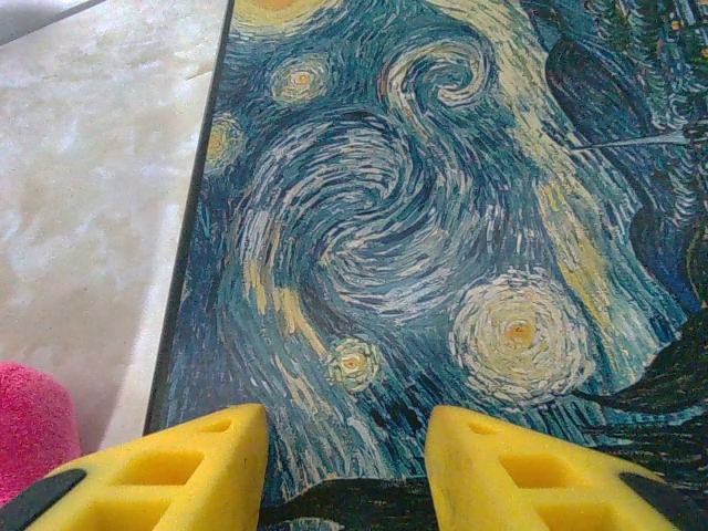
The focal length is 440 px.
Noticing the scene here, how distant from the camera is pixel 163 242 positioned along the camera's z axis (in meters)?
0.227

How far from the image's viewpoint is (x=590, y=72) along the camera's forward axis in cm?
11.9

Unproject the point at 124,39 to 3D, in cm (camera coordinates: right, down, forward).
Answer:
(-15.4, -15.9, 29.8)

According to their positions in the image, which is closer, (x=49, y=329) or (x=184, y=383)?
(x=184, y=383)

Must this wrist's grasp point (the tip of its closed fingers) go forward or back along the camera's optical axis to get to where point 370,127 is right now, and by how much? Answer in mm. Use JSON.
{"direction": "forward", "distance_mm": 30}

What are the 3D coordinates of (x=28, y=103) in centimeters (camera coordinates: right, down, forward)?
(-21.2, -11.0, 28.6)

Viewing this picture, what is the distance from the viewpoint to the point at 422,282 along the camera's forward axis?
0.103 meters

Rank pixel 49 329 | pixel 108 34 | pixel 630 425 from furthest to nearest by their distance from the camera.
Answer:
pixel 108 34 > pixel 49 329 > pixel 630 425

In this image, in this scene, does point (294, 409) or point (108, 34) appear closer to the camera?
point (294, 409)

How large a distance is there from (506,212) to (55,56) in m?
0.339

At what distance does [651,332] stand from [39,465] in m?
0.187

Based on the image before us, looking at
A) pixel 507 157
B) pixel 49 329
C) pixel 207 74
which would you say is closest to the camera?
pixel 507 157

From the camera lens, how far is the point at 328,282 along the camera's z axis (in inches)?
4.21

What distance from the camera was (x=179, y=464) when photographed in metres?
0.072

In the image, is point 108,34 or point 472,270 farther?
point 108,34

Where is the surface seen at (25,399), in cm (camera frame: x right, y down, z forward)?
(-11.5, 4.7, 15.5)

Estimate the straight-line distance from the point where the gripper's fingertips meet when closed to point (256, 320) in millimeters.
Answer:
34

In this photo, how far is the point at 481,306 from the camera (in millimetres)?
99

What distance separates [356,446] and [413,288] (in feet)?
0.123

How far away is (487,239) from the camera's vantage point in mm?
105

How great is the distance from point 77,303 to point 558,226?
223 mm

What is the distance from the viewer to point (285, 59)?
140 mm

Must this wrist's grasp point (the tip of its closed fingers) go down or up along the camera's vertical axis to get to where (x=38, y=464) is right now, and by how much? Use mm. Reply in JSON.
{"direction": "down", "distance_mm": 32}

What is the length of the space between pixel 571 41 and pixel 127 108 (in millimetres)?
251

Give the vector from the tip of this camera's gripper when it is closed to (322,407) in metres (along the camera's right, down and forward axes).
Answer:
(-0.006, -0.004, 0.002)

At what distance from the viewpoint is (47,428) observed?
0.510 ft

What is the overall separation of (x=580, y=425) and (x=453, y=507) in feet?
0.102
